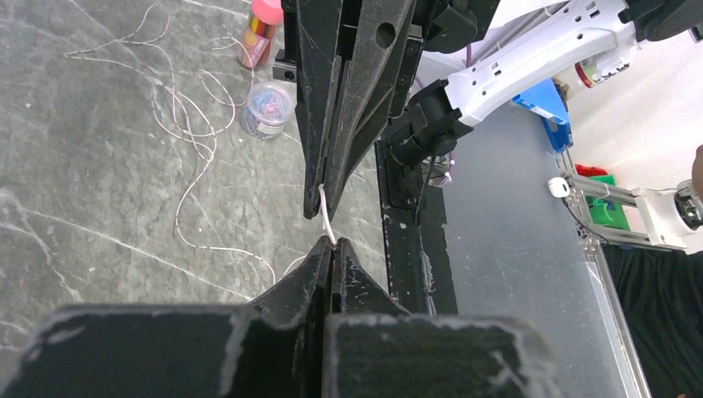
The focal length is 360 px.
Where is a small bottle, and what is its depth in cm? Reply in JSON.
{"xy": [264, 16], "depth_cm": 45.1}
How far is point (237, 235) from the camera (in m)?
0.430
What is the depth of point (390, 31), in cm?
14.4
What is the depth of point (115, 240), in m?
0.369
